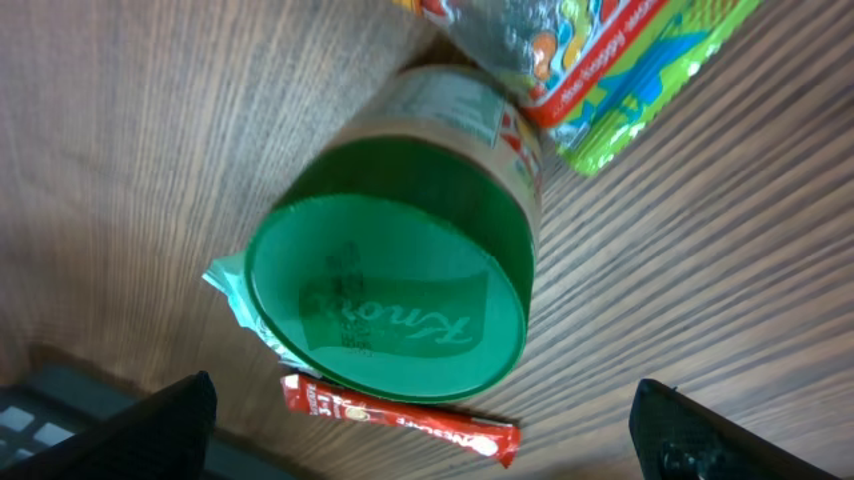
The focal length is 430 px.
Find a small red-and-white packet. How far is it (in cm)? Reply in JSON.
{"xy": [487, 438], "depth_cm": 26.1}
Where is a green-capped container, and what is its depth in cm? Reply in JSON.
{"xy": [390, 259], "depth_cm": 8.6}
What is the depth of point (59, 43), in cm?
17.6
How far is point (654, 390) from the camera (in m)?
0.086
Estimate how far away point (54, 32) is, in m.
0.174
